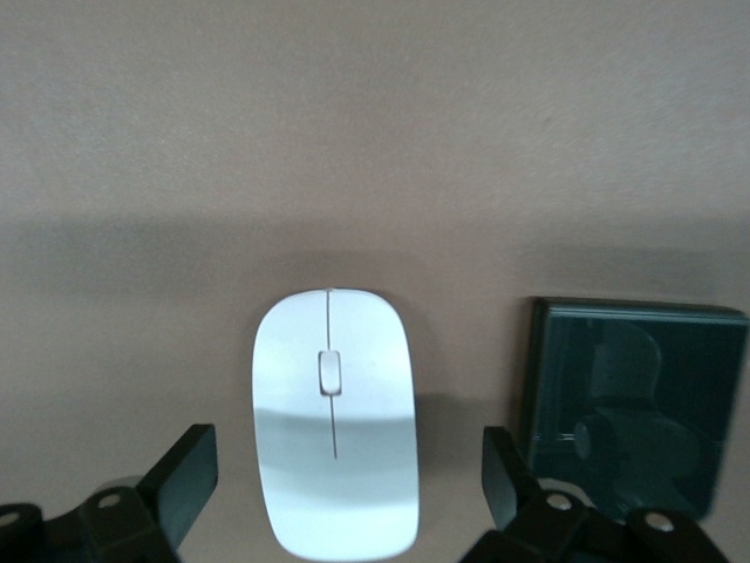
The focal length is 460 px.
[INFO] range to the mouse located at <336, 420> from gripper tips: 2.0 centimetres
